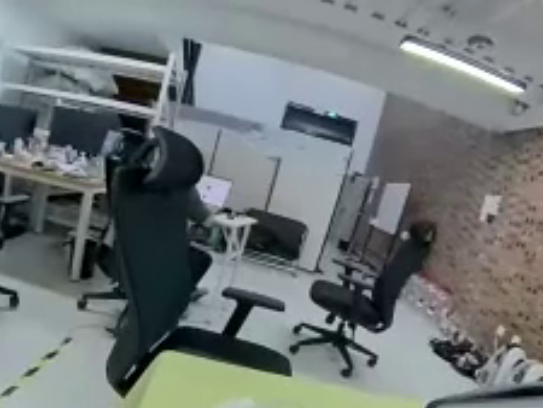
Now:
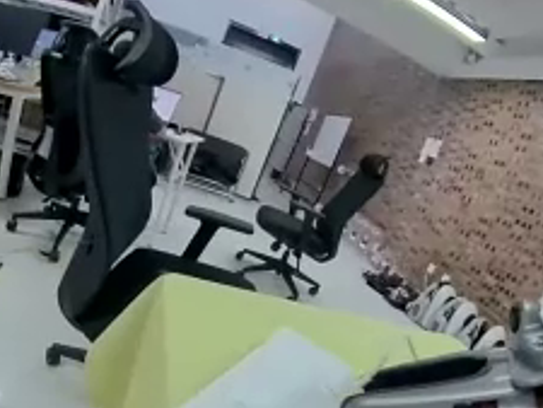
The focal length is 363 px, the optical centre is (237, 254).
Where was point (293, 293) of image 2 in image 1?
[348, 365]
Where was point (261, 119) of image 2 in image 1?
[319, 194]
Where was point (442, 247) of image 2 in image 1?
[511, 307]
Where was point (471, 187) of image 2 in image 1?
[534, 240]
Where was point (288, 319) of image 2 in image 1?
[261, 390]
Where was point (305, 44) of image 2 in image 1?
[361, 116]
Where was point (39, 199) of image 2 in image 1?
[107, 281]
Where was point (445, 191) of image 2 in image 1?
[508, 248]
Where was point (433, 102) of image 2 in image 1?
[487, 158]
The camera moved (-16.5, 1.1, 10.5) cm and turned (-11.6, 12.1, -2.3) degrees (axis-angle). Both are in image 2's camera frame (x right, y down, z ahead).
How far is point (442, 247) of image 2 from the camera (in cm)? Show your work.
In image 1: (511, 307)
Lens distortion: too large to triangulate
Depth ~ 330.4 cm
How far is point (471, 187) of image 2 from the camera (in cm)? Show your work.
In image 1: (534, 240)
Lens distortion: too large to triangulate
Depth ~ 312.7 cm
